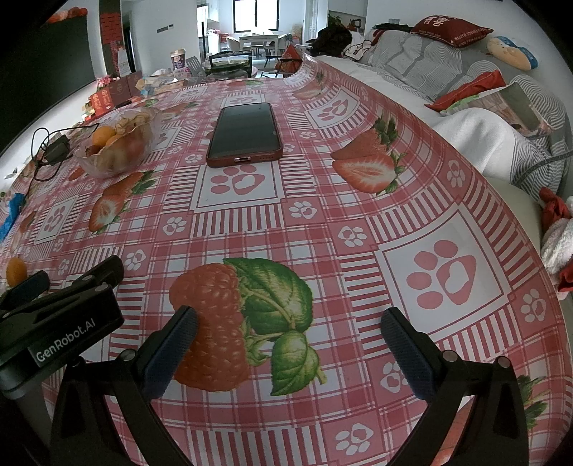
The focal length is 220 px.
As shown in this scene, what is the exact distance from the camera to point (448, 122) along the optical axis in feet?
1.567

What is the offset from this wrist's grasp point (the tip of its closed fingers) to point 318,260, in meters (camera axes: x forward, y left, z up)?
(0.005, -0.017, 0.027)

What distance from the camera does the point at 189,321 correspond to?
9.6 centimetres

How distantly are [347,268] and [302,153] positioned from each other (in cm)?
13.2

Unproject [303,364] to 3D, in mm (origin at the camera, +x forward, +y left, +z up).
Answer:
(99, -8, -60)

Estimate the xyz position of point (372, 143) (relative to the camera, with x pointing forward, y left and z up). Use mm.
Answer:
(187, -81, 98)

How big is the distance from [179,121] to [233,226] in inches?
10.02

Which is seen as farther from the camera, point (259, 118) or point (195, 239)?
point (259, 118)

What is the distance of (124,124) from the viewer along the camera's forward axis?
19.2 centimetres

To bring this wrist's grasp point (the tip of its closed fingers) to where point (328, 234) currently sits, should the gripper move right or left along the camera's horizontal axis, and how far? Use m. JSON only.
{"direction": "right", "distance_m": 0.026}

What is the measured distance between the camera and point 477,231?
0.308 feet

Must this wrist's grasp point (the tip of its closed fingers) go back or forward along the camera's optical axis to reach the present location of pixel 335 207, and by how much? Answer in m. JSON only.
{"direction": "forward", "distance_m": 0.033}

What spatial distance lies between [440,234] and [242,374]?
0.468 feet

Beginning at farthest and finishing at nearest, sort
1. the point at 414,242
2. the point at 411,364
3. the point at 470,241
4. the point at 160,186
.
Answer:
the point at 160,186
the point at 414,242
the point at 470,241
the point at 411,364

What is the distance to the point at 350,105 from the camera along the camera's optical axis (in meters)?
0.227

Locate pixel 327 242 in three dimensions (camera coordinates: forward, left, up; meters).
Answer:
(0.143, -0.025, 0.001)

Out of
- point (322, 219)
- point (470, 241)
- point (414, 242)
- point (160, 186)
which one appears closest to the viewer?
point (470, 241)

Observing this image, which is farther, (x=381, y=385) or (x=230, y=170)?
(x=230, y=170)

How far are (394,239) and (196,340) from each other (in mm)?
138

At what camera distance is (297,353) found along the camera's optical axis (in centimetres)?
10.2

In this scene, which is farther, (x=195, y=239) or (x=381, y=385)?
(x=195, y=239)

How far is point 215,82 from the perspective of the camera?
0.408 meters

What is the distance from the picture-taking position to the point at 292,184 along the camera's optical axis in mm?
178

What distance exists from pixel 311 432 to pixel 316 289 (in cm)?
8.0

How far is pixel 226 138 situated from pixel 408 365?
0.244m

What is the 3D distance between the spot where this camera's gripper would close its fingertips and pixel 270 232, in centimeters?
5.0

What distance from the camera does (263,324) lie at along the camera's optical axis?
11.1 cm
